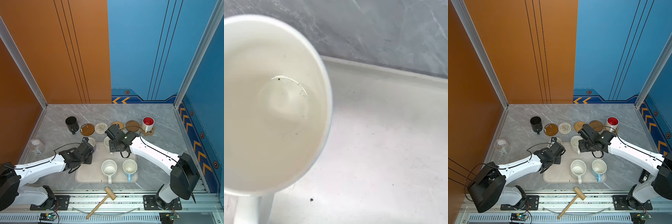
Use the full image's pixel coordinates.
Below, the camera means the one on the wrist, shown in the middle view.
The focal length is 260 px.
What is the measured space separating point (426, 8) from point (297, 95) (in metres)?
0.127

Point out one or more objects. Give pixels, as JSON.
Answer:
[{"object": "cream-white cup", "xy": [251, 104]}]

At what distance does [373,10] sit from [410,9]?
31mm

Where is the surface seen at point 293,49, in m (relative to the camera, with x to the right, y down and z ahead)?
(-0.024, -0.031, 0.135)

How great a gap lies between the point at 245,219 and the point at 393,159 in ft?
0.437

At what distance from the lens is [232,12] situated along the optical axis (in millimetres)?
222

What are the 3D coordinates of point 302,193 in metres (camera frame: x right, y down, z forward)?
(-0.030, 0.065, 0.221)

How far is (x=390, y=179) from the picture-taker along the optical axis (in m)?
0.224

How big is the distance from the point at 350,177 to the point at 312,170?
32 millimetres

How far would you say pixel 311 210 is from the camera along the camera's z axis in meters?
0.222

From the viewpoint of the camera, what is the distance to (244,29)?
0.125 metres

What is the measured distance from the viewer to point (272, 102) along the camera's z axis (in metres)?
0.219

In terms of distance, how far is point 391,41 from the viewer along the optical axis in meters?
0.228

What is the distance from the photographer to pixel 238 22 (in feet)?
0.388

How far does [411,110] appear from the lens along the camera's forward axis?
0.225 meters
